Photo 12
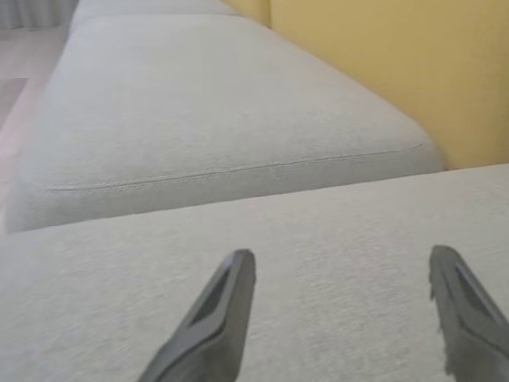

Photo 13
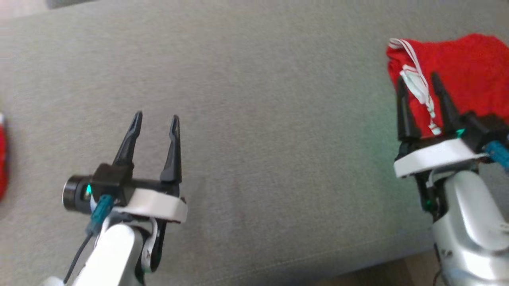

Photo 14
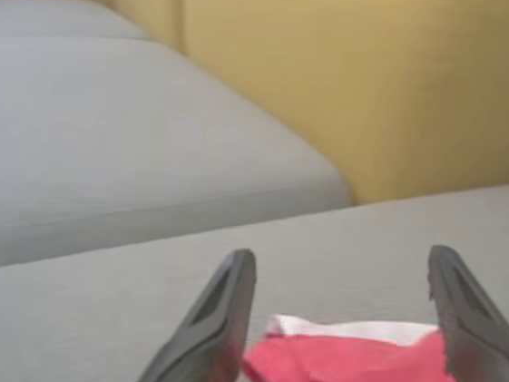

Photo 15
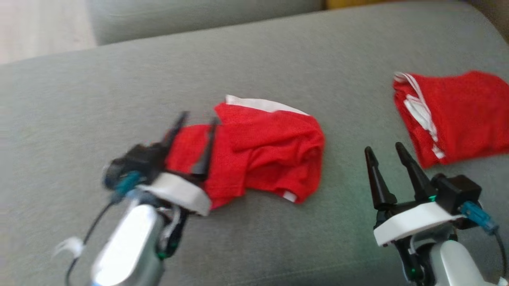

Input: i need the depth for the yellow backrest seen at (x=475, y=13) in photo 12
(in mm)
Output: Its depth is about 572 mm.
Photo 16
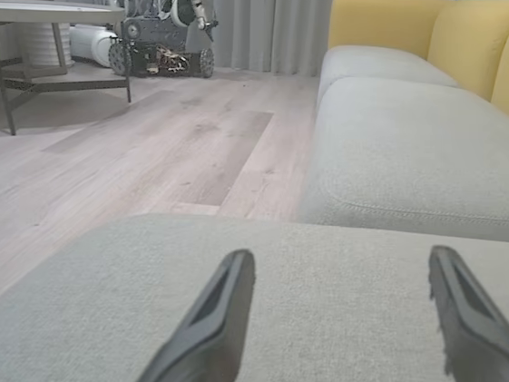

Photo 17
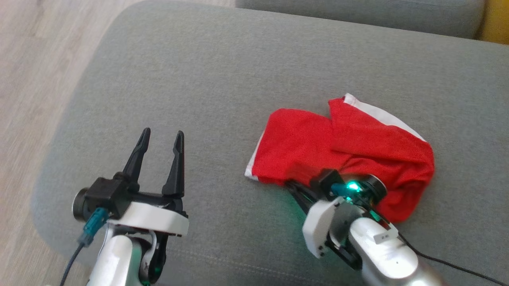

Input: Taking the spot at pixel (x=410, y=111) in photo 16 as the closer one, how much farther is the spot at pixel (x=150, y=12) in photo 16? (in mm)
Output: Around 2365 mm deeper.
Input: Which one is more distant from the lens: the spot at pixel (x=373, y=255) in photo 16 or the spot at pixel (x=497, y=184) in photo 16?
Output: the spot at pixel (x=497, y=184) in photo 16
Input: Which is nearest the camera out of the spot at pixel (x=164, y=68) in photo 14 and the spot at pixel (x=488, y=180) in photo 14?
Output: I'd say the spot at pixel (x=488, y=180) in photo 14.
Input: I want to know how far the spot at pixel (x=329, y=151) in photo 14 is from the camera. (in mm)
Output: Close to 773 mm.
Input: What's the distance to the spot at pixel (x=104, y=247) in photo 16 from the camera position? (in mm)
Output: 455 mm or so.
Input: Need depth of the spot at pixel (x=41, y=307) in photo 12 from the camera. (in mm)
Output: About 272 mm from the camera.
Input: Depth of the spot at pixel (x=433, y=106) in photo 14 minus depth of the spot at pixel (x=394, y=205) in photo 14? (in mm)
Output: Roughly 107 mm farther from the camera.
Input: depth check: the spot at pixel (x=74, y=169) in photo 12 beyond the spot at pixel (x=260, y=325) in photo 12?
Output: Yes.
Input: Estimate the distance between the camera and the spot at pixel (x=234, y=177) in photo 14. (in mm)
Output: The camera is 608 mm from the spot at pixel (x=234, y=177) in photo 14.
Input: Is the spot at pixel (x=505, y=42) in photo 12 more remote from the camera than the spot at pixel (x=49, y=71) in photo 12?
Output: No.
